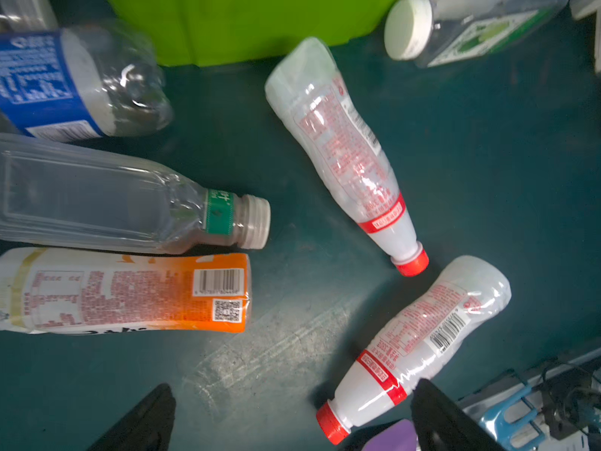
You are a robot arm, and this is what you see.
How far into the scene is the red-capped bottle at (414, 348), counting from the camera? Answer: approximately 0.216 meters
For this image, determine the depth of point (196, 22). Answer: approximately 0.175 meters
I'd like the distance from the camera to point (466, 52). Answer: approximately 0.261 meters
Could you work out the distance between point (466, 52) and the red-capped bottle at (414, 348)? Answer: approximately 0.264 meters
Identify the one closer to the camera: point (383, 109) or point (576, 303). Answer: point (383, 109)
